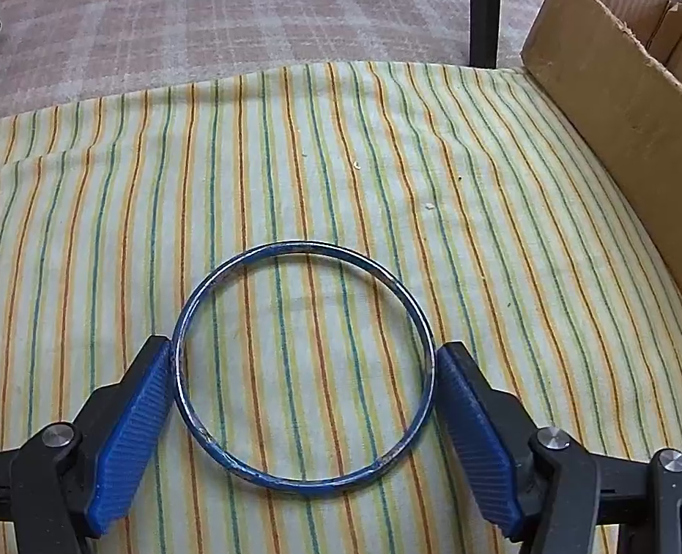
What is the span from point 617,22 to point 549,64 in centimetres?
5.4

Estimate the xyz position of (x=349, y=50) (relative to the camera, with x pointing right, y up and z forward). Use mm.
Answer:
(5, 106, 193)

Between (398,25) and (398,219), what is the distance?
134mm

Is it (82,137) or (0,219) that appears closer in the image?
(0,219)

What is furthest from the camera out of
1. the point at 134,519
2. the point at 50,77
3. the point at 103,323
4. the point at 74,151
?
the point at 50,77

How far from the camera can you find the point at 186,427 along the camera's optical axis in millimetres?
106

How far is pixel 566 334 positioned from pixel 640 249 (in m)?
0.061

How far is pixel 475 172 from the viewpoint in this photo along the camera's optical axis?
0.160m

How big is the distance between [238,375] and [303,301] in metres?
0.028

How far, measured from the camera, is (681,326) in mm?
142

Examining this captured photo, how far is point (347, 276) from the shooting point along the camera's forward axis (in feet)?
0.437

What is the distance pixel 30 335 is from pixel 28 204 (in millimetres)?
49

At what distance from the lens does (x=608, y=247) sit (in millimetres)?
153

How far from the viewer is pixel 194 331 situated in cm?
11.8

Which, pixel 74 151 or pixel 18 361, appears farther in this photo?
pixel 74 151

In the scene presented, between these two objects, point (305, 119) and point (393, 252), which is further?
point (305, 119)

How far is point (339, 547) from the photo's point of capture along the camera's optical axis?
9.7 cm

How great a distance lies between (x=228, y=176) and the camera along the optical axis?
143mm

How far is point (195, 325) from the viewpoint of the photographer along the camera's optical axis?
4.67 inches

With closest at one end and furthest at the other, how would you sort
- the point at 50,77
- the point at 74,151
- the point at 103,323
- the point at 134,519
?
the point at 134,519 < the point at 103,323 < the point at 74,151 < the point at 50,77

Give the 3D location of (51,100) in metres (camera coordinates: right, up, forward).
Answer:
(-0.123, 0.073, 0.152)

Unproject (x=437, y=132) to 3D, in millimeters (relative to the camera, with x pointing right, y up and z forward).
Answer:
(39, 56, 168)

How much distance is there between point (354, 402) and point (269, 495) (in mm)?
33
